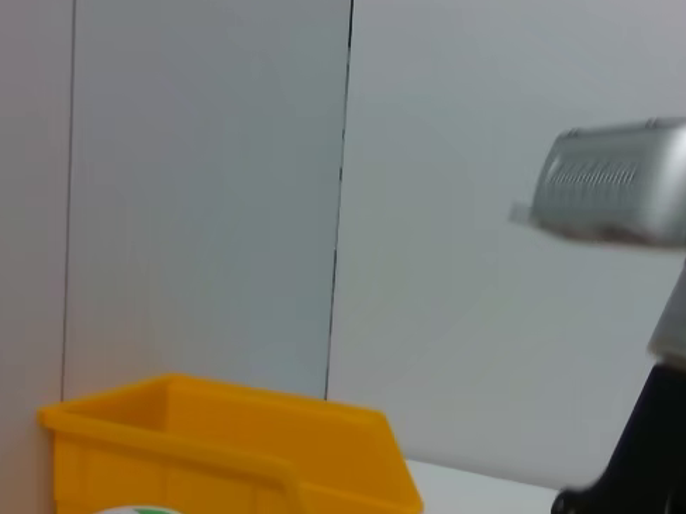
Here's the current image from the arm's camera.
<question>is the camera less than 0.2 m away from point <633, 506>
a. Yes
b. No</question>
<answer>b</answer>
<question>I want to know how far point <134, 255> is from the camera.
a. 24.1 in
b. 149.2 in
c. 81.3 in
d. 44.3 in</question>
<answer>a</answer>
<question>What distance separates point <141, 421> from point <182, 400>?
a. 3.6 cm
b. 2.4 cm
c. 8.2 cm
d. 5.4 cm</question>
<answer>a</answer>
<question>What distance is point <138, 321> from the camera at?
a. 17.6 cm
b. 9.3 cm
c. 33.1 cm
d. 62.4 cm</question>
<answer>d</answer>
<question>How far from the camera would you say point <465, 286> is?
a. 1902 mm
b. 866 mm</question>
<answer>b</answer>
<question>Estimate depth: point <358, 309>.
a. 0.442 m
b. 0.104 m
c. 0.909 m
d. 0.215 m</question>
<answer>c</answer>
